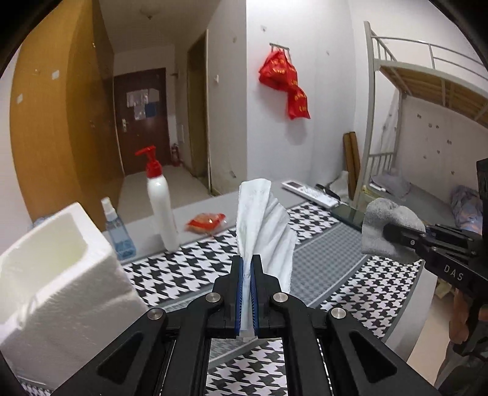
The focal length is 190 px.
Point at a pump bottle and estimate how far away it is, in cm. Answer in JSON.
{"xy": [160, 204], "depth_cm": 29.6}
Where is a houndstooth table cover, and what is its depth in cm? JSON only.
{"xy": [183, 274], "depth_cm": 30.1}
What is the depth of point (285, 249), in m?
0.148
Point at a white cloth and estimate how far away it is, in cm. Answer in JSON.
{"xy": [262, 225], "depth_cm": 14.1}
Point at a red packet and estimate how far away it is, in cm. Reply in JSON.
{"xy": [207, 221], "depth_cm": 40.2}
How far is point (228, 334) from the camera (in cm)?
6.7
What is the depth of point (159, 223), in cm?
31.2
